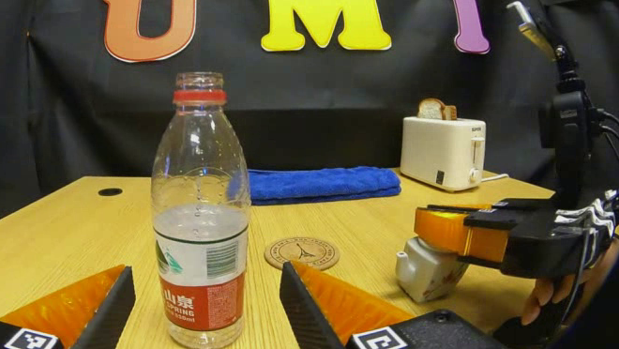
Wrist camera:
The Euclidean distance from point x=377, y=330 to the squat white ceramic teapot at x=428, y=270 measures 18 centimeters.
The Euclidean distance from point x=353, y=48 to point x=84, y=15 measures 72 centimeters.
The Euclidean distance from point x=228, y=250 to point x=186, y=160 measures 6 centimeters.
